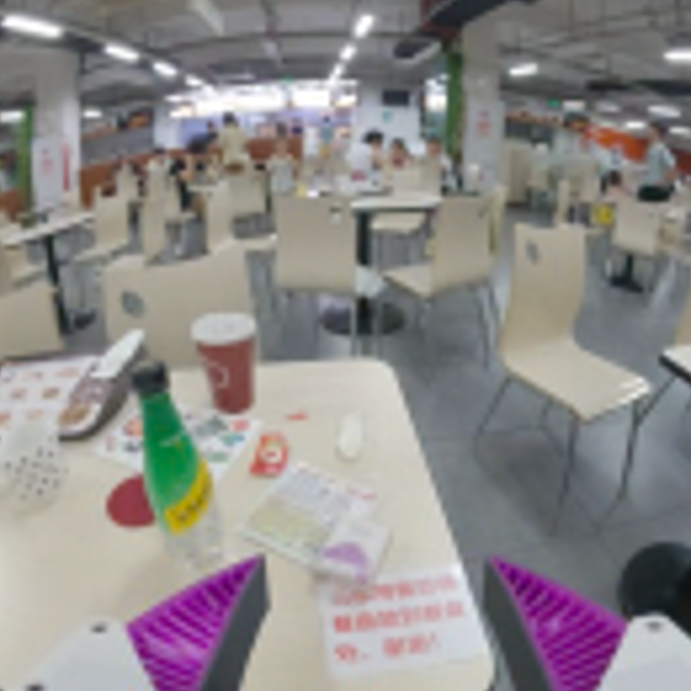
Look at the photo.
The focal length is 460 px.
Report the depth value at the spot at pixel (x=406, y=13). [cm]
547.5 centimetres
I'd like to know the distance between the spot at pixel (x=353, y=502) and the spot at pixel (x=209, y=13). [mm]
4155 millimetres
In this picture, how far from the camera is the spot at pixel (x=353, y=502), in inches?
19.5 inches
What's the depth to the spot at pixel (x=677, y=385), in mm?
2186 millimetres
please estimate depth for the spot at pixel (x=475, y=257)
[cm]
203.3 centimetres
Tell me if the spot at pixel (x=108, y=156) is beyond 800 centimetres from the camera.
No
